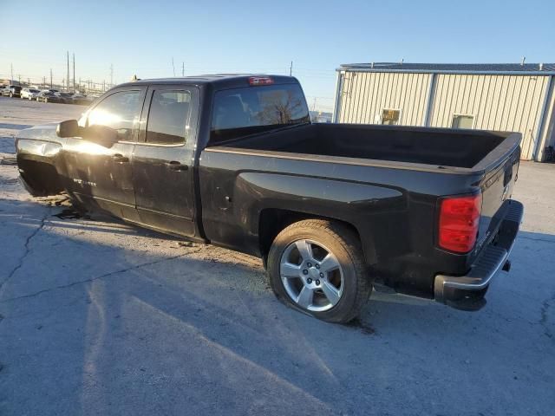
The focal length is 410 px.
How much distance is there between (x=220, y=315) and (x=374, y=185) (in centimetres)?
160

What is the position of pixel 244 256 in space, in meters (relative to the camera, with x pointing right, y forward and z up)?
(-0.37, 4.49, -0.53)

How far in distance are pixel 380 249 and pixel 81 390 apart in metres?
2.06

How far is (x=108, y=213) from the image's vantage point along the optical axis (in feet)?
15.7

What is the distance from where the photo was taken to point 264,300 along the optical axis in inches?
139

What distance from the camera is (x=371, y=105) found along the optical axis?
19.2 m

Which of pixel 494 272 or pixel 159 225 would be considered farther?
pixel 159 225

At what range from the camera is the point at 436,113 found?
17.7m

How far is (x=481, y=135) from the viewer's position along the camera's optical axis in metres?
4.19

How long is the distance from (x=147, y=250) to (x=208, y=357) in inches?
83.2

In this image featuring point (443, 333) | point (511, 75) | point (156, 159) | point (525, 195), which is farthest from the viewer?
point (511, 75)

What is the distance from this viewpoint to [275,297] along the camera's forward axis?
3578 millimetres

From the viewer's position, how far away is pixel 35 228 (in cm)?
500

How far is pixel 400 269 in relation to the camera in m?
2.75

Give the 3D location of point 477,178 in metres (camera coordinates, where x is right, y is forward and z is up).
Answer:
(1.20, 2.43, 0.18)

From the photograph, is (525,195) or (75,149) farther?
(525,195)

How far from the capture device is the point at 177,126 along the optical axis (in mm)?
3766

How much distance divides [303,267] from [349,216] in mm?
635

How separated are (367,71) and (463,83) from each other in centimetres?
426

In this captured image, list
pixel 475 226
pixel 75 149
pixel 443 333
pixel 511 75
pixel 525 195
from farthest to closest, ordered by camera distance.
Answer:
pixel 511 75 > pixel 525 195 > pixel 75 149 > pixel 443 333 > pixel 475 226

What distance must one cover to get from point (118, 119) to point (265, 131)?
159cm

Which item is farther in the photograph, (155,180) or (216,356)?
(155,180)

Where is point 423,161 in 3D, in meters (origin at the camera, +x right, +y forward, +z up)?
(1.59, 4.43, 0.51)
